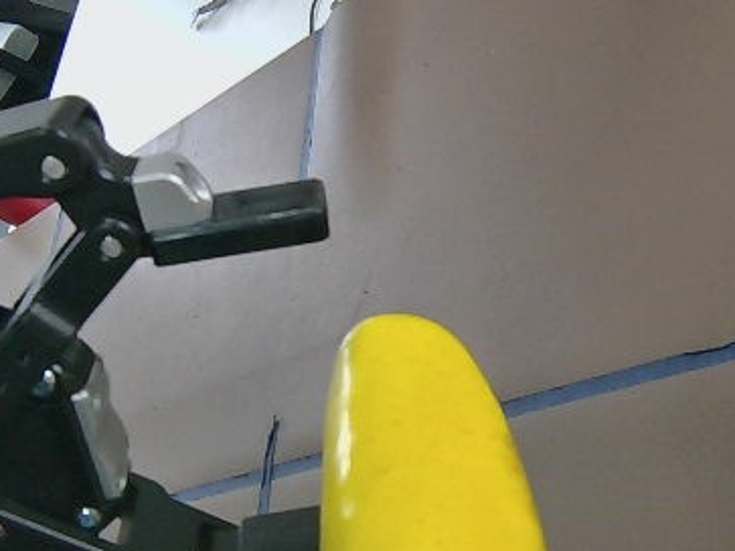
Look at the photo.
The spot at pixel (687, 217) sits 47 cm from the camera.
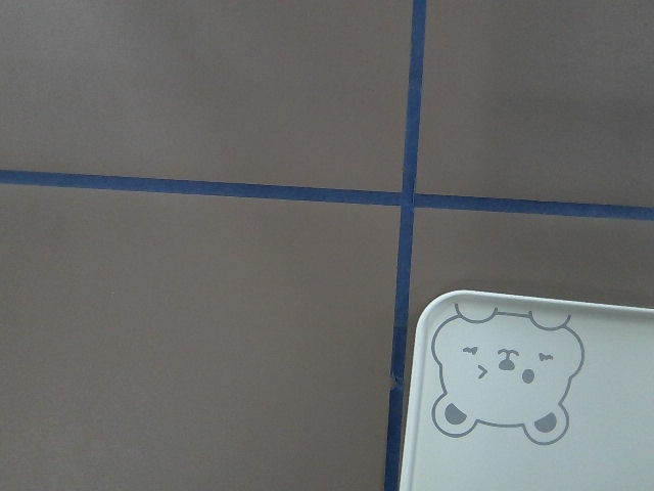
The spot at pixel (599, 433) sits 35 cm from the camera.
